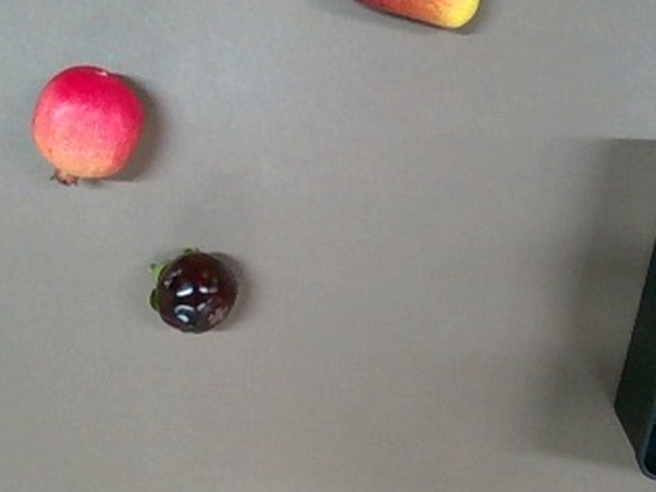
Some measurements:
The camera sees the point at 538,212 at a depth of 61.0 centimetres.
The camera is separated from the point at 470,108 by 60.4 centimetres.
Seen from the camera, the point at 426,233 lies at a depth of 61.8 centimetres.
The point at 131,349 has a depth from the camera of 64.9 centimetres.
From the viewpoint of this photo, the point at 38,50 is 62.4 centimetres away.
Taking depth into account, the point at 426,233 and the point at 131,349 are 25.2 centimetres apart.
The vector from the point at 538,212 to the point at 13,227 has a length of 40.9 centimetres.
